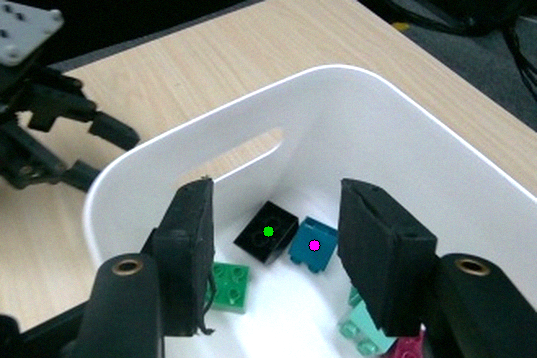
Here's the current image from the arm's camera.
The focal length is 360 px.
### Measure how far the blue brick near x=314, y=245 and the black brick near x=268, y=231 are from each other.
0.037m

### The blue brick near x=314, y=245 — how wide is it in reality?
0.033m

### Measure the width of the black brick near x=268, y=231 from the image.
0.046m

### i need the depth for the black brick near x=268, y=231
0.284m

